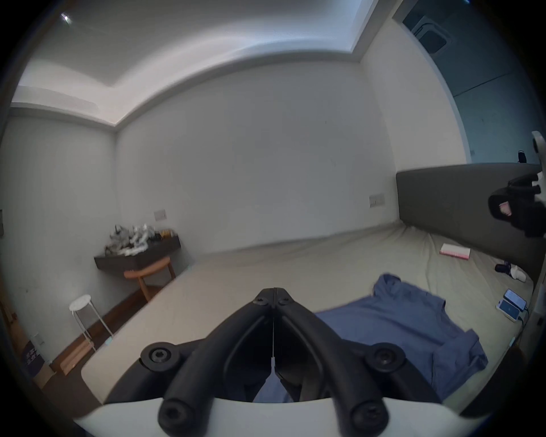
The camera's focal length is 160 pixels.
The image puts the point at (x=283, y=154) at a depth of 1.32 m.
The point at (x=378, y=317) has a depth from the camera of 0.42 m.
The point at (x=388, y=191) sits 1.31 m from the camera.
